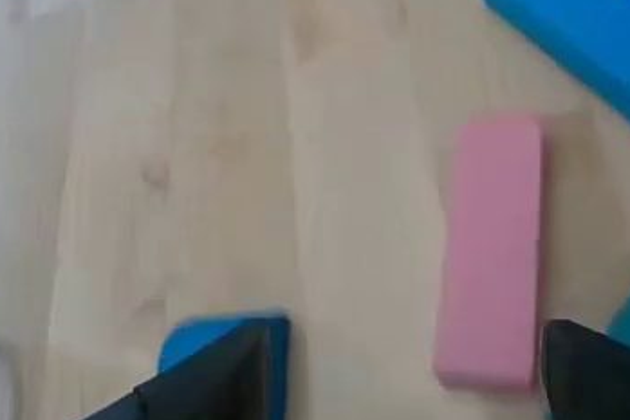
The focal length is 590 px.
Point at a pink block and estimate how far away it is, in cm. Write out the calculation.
Position in the image: (486, 327)
Opposite edges: (446, 248), (538, 254)
Size in pixels = √((538 - 446)² + (254 - 248)²) = 92 px
True size ≈ 2.3 cm
Distance = focal length × true size / size in pixels = 590 × 2.3 / 92 = 14.8 cm
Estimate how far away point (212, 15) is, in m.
0.237
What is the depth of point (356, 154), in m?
0.191
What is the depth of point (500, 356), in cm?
14.0
